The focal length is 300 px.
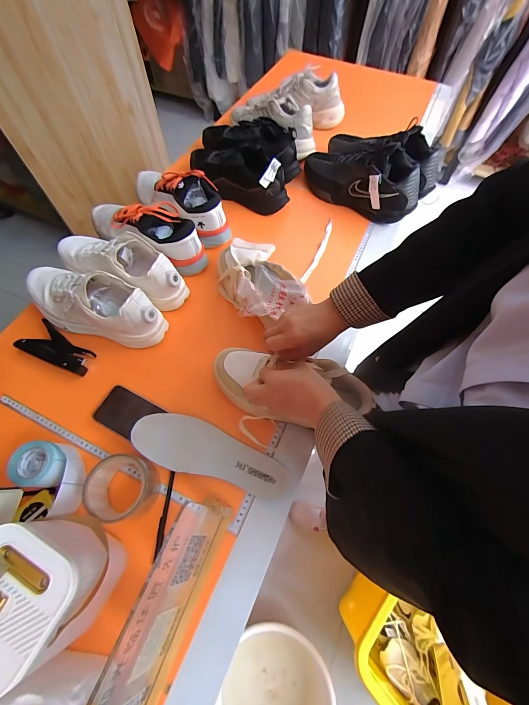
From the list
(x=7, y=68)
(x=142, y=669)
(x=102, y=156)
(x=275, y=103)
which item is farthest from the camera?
(x=102, y=156)

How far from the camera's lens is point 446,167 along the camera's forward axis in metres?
1.88

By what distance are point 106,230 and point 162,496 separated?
0.57m

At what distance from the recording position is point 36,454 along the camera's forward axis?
447 mm

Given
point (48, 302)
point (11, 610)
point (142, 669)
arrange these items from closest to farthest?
point (11, 610) → point (142, 669) → point (48, 302)

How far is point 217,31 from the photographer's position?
5.614 ft

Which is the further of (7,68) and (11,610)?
(7,68)

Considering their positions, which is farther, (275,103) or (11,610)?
(275,103)

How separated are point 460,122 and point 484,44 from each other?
0.32 metres

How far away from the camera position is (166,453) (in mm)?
474

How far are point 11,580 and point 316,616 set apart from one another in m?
1.07

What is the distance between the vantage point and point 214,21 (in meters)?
1.69

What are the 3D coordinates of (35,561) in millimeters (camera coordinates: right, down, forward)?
(-237, 217, 308)

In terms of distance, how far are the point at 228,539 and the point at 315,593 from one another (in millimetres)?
854

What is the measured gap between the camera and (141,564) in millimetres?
434

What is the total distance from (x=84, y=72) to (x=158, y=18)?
0.90 meters

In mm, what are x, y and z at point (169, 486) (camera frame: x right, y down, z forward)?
(-153, 216, 478)

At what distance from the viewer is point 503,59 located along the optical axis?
140.6cm

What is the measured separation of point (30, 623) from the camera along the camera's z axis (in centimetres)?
28.3

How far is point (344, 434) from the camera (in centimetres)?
33.1

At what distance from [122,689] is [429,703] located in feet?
3.23

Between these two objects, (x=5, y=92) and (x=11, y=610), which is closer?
(x=11, y=610)

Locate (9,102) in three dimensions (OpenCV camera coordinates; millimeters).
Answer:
(-969, -949, 1128)
